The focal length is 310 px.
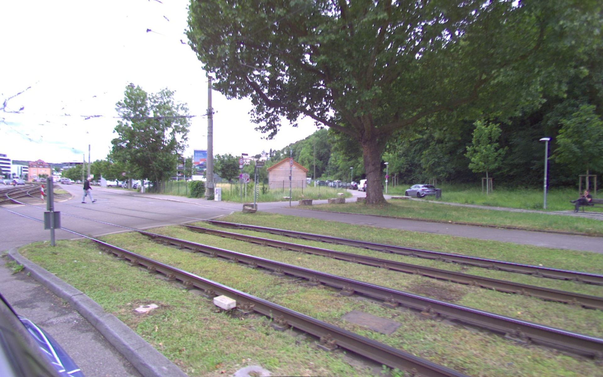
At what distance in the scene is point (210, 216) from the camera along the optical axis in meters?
13.2

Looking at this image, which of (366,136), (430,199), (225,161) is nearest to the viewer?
(366,136)

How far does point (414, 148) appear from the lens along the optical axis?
49.8 meters

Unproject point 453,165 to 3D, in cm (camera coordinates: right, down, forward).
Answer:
(1921, -257, 3828)

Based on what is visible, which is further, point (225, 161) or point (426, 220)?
point (225, 161)

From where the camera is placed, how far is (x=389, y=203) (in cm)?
1796

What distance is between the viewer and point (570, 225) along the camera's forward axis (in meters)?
9.92

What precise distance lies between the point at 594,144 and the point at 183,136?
43136 mm

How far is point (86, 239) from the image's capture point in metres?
8.04

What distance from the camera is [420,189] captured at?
104 ft

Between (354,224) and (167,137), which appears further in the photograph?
(167,137)

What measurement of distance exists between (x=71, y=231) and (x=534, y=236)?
12.9 m

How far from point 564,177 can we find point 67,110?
40648 mm

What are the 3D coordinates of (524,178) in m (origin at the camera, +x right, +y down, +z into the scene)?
(22.39, -0.89, 30.86)

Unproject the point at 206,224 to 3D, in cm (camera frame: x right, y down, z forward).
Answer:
(-312, 126, 1085)

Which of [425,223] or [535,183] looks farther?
[535,183]

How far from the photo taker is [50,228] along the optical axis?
8.75 meters

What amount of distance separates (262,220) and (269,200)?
39.2ft

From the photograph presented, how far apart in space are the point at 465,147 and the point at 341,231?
30.2 m

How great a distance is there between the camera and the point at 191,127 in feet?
139

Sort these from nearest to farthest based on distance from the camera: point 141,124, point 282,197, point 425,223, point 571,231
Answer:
point 571,231 → point 425,223 → point 282,197 → point 141,124

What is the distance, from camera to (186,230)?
9.70m

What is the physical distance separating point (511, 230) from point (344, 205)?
963 centimetres
